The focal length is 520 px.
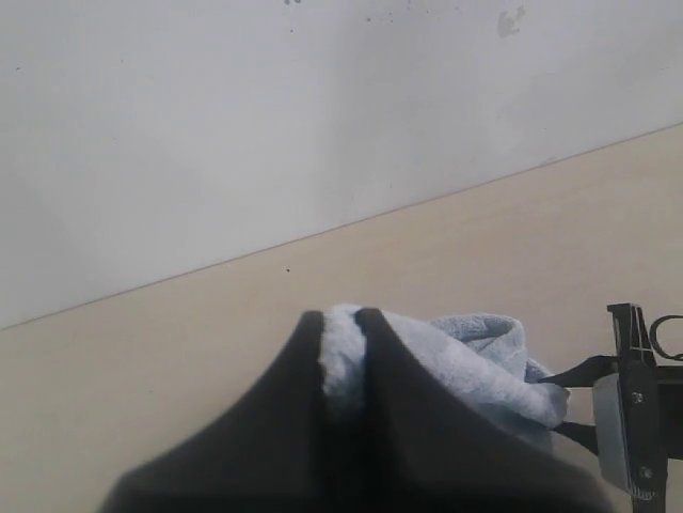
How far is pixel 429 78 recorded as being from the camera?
0.58 metres

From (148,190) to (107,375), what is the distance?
9.21 inches

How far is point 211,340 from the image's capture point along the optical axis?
25.46 inches

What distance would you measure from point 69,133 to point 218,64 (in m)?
0.16

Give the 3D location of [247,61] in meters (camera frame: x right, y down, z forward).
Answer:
(-0.090, -0.166, 0.512)

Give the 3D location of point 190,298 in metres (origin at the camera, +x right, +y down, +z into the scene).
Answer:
(-0.196, 0.087, 0.694)

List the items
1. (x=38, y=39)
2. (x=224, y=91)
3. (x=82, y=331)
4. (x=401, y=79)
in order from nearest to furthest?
1. (x=38, y=39)
2. (x=224, y=91)
3. (x=401, y=79)
4. (x=82, y=331)

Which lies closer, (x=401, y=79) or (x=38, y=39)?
(x=38, y=39)

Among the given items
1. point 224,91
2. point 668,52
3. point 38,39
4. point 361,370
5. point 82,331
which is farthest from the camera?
point 82,331

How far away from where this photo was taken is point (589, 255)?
2.047 feet

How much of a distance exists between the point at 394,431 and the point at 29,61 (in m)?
0.52

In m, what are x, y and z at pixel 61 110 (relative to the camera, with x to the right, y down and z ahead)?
(-0.265, -0.116, 0.505)

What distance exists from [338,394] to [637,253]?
0.62 metres

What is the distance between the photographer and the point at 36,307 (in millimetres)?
703

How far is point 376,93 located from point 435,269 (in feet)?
0.74

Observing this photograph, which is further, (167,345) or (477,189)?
(477,189)

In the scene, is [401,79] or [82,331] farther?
[82,331]

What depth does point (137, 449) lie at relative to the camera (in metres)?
0.58

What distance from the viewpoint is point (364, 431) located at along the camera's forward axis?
0.09m

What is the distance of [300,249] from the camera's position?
715mm

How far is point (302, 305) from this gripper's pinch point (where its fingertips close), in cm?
54.1

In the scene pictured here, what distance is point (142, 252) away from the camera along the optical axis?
673mm

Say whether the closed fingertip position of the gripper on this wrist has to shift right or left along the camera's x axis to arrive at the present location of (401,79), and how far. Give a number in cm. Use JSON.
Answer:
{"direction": "right", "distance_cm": 6.6}

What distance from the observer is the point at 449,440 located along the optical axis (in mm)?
65

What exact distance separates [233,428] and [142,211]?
1.955 ft

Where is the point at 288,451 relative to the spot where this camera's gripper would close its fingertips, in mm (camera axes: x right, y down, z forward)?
(-8, -6, -58)

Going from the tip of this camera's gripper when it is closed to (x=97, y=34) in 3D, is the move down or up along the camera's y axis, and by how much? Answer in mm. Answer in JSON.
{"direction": "up", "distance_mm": 204}
